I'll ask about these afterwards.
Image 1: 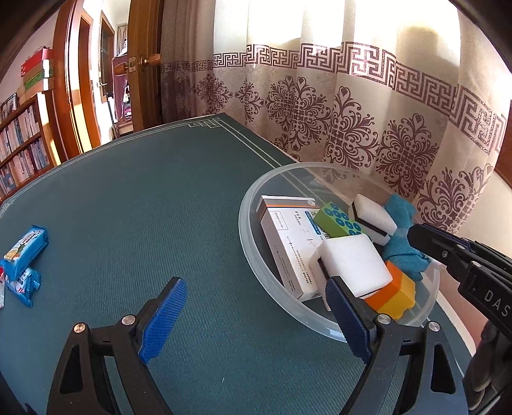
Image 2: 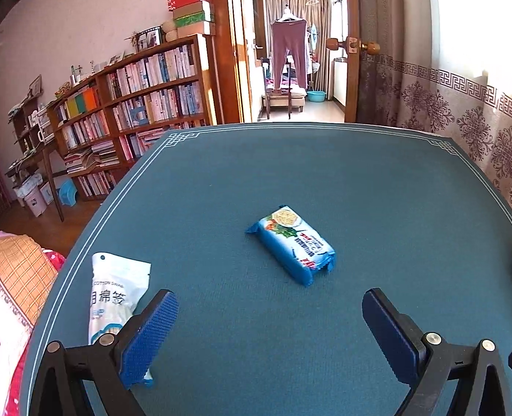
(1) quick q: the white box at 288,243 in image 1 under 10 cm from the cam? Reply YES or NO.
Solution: NO
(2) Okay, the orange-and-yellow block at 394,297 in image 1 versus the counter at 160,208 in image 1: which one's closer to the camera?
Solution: It's the orange-and-yellow block.
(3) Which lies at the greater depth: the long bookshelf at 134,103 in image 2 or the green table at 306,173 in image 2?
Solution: It's the long bookshelf.
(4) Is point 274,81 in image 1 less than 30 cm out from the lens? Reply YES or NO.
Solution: NO
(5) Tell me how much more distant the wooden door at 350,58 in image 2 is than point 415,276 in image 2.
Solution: Around 37.7 cm deeper.
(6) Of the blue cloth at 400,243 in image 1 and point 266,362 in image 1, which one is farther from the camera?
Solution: That's the blue cloth at 400,243 in image 1.
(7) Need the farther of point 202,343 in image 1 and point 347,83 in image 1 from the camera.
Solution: Point 347,83 in image 1 lies farther out.
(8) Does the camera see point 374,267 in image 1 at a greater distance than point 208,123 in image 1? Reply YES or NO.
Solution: NO
